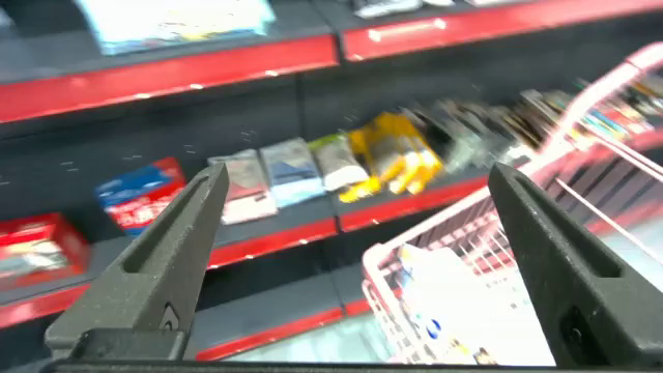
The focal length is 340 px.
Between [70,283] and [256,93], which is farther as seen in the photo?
[256,93]

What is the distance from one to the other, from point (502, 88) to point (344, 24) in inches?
31.91

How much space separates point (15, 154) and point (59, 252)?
1.079 ft

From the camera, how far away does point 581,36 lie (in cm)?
101.9

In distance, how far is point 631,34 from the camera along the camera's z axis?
1.071 m

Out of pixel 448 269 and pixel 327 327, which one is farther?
pixel 327 327

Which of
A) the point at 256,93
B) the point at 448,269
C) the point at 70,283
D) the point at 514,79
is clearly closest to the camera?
the point at 448,269

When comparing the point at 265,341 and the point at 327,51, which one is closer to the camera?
the point at 327,51

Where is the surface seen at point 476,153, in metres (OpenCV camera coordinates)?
(0.364, -0.076, 0.847)

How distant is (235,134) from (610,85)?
786mm

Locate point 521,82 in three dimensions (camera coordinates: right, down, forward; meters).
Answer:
(0.614, -0.328, 1.084)

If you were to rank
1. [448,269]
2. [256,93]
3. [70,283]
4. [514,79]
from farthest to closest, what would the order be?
[514,79] → [256,93] → [70,283] → [448,269]

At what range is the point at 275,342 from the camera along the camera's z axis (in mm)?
1070

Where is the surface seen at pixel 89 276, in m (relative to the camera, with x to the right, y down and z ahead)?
(-0.494, 0.188, 0.685)

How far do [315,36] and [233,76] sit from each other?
124mm

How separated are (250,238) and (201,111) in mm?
345

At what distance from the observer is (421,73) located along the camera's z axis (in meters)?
0.944

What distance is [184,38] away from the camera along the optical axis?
17.19 inches

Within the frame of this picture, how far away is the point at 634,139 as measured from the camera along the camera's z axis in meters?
0.948

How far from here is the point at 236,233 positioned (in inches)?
29.31

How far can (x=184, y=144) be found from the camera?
0.883 m

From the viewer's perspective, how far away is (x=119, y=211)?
2.113ft

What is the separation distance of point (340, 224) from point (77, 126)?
64.9cm
